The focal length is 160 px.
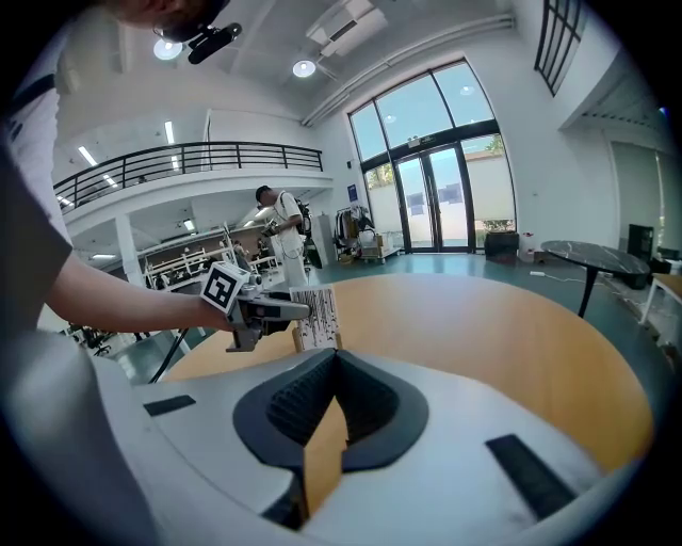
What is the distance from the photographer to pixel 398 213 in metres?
3.578

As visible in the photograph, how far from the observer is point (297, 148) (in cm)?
365.0

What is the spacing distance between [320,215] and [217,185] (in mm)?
2809

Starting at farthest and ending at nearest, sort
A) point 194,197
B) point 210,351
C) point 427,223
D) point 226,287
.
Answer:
point 427,223 → point 194,197 → point 210,351 → point 226,287

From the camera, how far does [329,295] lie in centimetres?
28.1

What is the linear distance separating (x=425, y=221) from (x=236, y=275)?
12.588 feet

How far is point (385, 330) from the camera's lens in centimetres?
33.2

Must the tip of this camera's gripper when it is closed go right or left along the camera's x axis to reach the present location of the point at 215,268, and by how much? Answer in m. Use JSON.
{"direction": "left", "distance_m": 0.198}

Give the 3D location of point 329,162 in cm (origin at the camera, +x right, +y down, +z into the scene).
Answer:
(-17.6, -315.3, 407.5)

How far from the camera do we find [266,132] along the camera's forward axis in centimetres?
312.3

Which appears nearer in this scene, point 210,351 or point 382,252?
point 210,351

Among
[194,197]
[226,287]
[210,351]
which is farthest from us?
[194,197]

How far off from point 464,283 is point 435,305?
14.5 centimetres

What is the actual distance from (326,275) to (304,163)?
10.399 feet

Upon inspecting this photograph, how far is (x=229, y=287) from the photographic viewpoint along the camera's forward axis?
0.768ft

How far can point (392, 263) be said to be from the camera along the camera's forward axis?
3.264 metres

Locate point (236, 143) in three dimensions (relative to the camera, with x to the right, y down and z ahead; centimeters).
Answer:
(-218.6, -283.1, 260.6)

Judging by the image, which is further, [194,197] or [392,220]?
[392,220]

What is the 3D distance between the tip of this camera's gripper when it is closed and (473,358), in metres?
0.252

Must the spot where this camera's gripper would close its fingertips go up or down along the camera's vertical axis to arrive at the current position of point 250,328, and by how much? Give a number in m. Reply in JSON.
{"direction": "down", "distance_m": 0.046}

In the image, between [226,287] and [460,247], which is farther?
[460,247]

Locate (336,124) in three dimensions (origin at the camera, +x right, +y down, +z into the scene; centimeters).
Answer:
(0.7, -403.2, 344.3)

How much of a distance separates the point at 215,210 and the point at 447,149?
5.553 m

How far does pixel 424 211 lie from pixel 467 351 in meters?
3.714

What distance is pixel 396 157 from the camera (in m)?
3.028

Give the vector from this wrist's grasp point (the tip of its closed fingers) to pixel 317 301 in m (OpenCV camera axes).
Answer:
(-0.027, -0.002, 0.177)

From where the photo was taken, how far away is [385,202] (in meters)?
3.690
